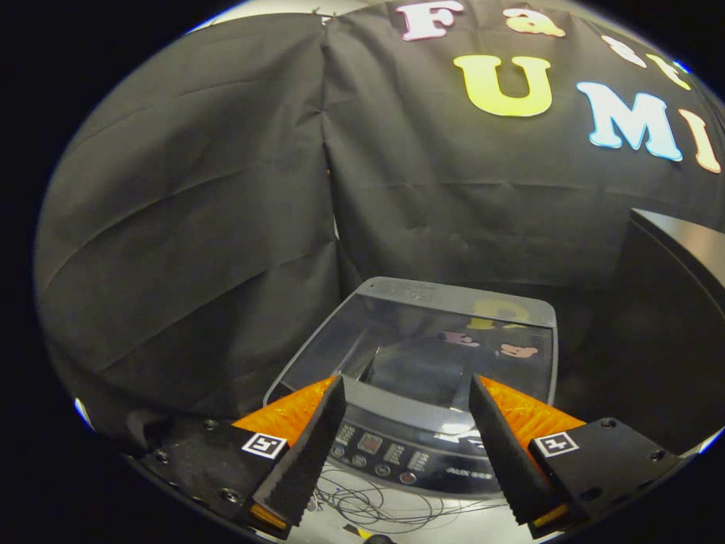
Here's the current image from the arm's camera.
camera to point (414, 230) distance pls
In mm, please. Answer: 847
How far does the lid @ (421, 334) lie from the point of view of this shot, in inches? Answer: 16.0
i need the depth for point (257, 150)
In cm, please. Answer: 67.8
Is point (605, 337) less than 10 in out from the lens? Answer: No
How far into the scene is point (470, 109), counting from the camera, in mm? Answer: 612
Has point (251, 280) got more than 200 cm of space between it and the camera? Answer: No
